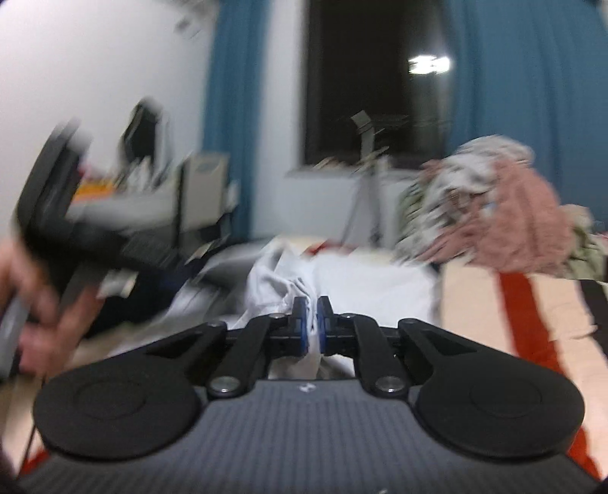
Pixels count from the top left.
the spot at (188,111) distance to camera: 172 cm
camera depth of the spot at (221,59): 174 cm
more remote of the spot at (314,113) and the spot at (532,224): the spot at (314,113)
true distance the spot at (314,113) to the spot at (394,85): 58 cm
closer one (the spot at (394,85), the spot at (110,99)): the spot at (110,99)
